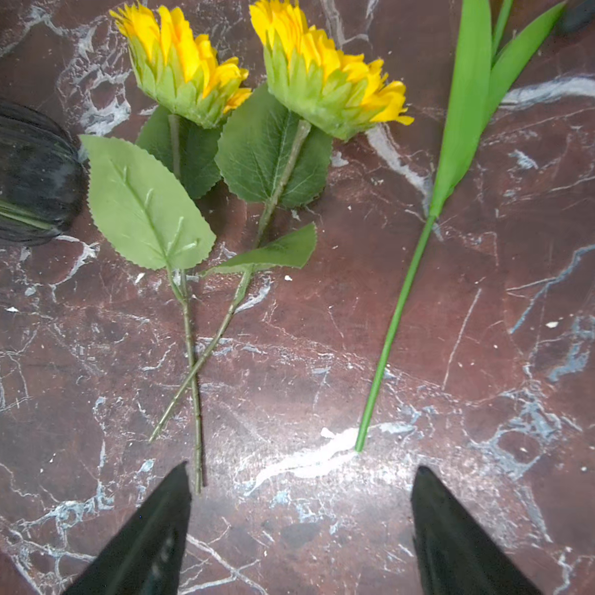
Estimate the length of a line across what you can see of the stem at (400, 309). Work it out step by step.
Real size ≈ 14.8 cm
Opposite edges: (355, 450), (431, 214)
Apparent size = √((431 - 355)² + (450 - 214)²) = 248 px
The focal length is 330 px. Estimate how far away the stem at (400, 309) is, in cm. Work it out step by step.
Depth = focal length · real size / apparent size = 330 · 14.8 / 248 = 19.7 cm
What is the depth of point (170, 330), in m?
0.26
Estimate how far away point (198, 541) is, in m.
0.25
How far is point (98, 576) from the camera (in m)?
0.06
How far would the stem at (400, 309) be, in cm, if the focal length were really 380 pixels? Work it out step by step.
Depth = focal length · real size / apparent size = 380 · 14.8 / 248 = 22.7 cm
